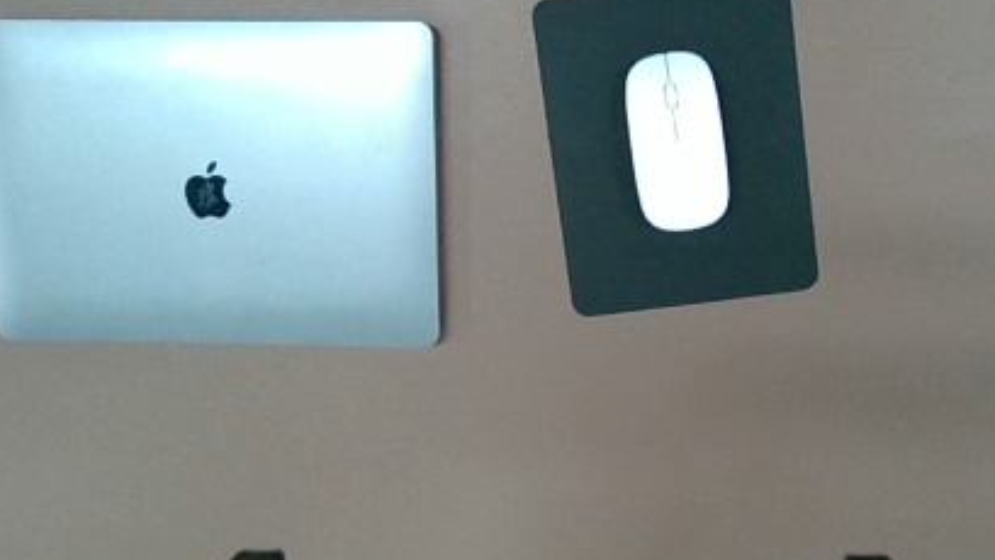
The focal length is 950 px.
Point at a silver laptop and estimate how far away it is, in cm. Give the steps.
Location: (195, 181)
Opposite edges: (201, 341), (204, 22)
Size in pixels = sqrt((204 - 201)^2 + (341 - 22)^2) = 319 px
Real size: about 21.0 cm
Depth = focal length * real size / size in pixels = 950 * 21.0 / 319 = 62.5 cm
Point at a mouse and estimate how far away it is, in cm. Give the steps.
Location: (672, 91)
Opposite edges: (664, 51), (689, 230)
Size in pixels = sqrt((689 - 664)^2 + (230 - 51)^2) = 181 px
Real size: about 11.3 cm
Depth = focal length * real size / size in pixels = 950 * 11.3 / 181 = 59.3 cm
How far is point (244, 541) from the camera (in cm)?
65.8
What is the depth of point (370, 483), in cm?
65.1
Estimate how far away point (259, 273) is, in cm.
62.4
